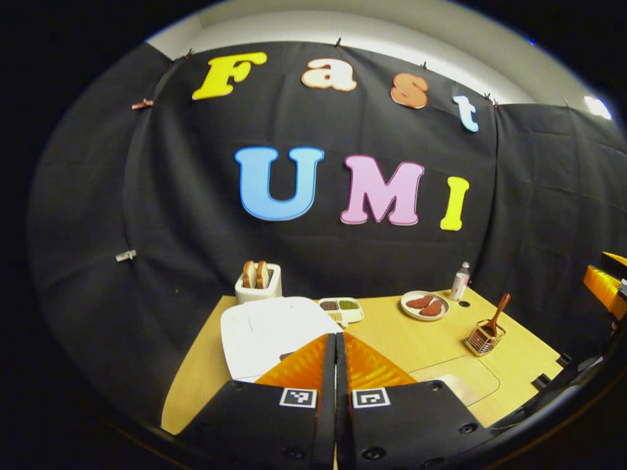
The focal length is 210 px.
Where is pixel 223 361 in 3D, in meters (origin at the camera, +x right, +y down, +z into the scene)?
(-0.251, 0.381, 0.424)

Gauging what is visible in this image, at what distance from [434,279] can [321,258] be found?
62.3cm

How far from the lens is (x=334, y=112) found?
0.69 meters

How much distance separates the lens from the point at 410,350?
1.542 ft

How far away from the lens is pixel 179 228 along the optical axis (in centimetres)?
71.4

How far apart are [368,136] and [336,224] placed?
1.394ft

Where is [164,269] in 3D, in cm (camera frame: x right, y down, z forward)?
(-64.7, 15.9, 72.2)

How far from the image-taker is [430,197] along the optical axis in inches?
32.28

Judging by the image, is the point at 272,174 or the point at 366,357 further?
the point at 272,174

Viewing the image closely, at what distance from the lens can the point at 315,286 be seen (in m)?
0.86

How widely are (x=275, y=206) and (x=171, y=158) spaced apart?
0.50 metres

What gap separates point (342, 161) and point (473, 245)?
900 millimetres

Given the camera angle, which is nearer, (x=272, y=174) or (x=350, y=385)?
(x=350, y=385)

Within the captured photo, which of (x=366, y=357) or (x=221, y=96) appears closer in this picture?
(x=366, y=357)

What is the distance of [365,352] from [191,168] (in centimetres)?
84.3

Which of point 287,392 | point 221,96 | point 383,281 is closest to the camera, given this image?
point 287,392

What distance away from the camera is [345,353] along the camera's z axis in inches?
4.28

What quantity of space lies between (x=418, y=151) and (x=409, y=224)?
14.77 inches

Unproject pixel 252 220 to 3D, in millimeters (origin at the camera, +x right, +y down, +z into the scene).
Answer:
(-229, -63, 759)

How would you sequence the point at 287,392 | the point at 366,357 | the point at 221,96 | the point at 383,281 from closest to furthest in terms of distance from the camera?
the point at 287,392
the point at 366,357
the point at 221,96
the point at 383,281

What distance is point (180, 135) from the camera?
619 millimetres

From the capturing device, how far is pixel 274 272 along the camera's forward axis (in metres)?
0.70

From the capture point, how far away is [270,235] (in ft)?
2.57
